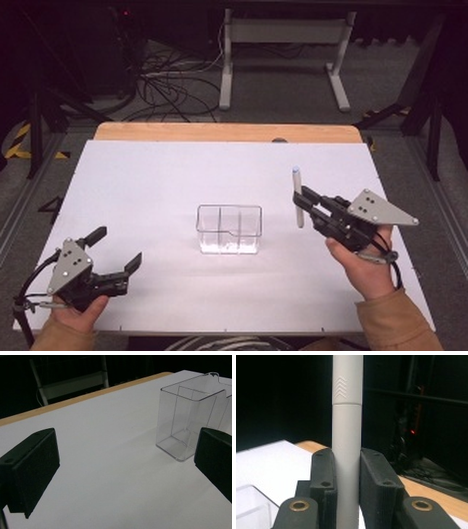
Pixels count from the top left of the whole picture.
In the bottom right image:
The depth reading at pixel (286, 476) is 51 cm.
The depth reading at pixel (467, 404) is 113 cm.
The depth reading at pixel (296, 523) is 6 cm.
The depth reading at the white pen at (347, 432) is 10 cm.
